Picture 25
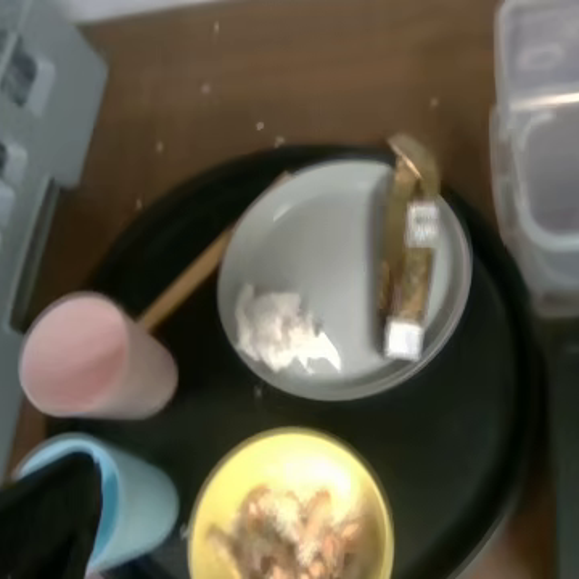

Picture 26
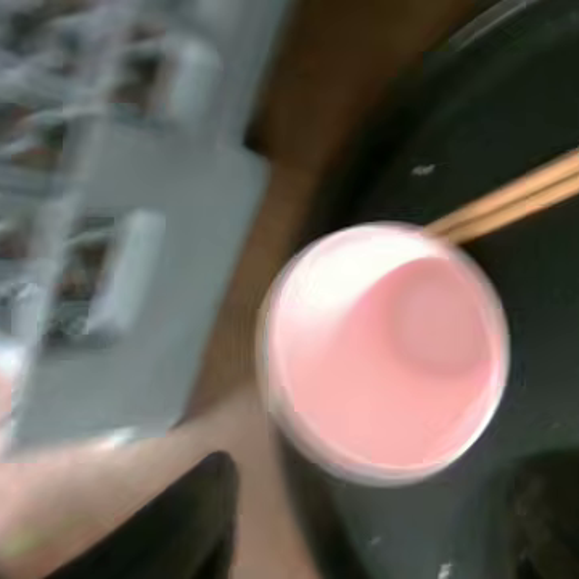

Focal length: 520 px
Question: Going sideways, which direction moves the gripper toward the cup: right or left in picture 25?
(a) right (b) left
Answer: b

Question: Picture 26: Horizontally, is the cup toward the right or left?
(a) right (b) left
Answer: a

